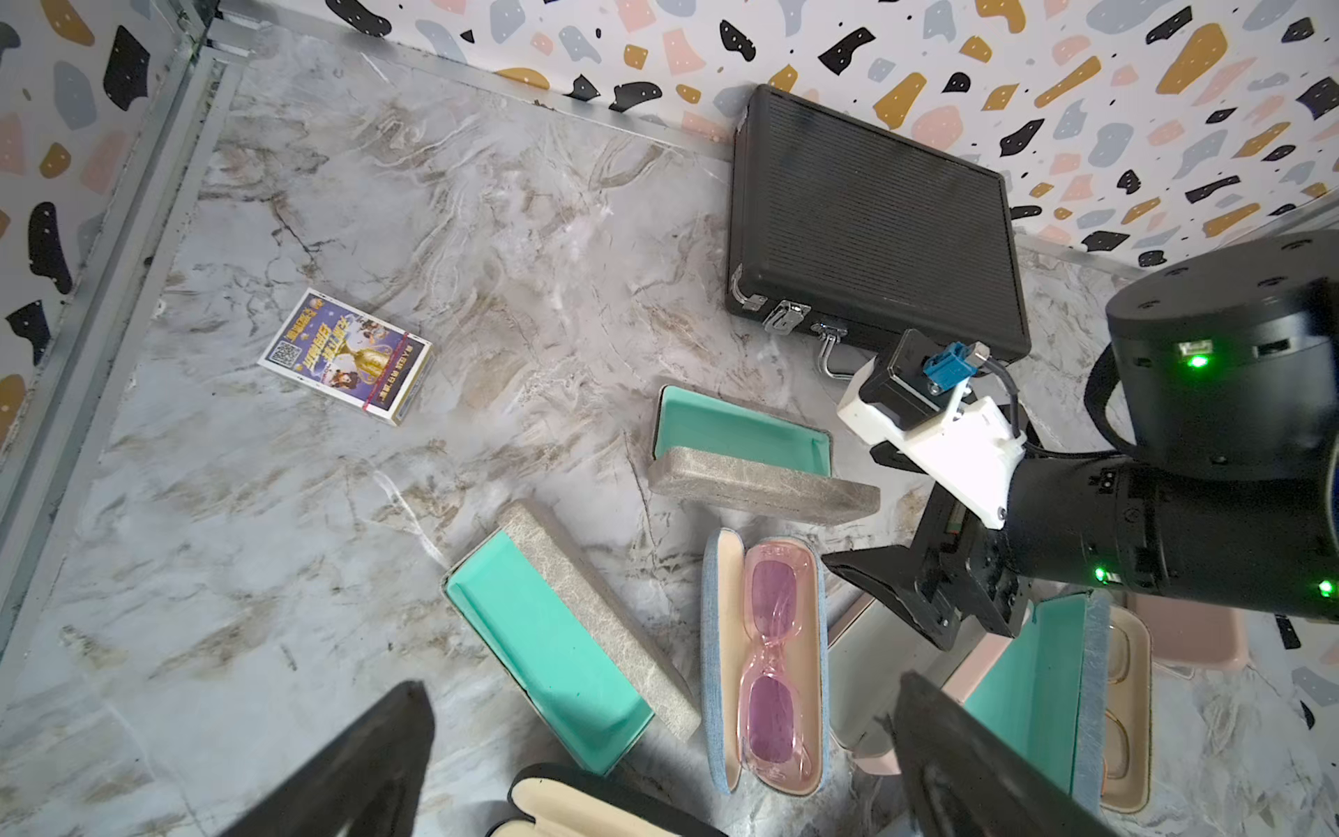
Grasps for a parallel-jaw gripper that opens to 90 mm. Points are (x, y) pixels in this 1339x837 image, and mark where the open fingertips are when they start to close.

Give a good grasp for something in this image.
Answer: [[720, 531], [776, 446]]

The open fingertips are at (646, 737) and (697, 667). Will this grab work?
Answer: No

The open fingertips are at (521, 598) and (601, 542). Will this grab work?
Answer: Yes

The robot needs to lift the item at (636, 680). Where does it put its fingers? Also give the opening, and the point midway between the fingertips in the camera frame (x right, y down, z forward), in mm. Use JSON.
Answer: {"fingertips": [[568, 643], [626, 581]], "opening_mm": 47, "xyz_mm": [-39, 102, 290]}

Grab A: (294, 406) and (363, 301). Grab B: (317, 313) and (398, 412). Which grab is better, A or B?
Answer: A

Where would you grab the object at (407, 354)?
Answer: [[324, 415], [387, 315]]

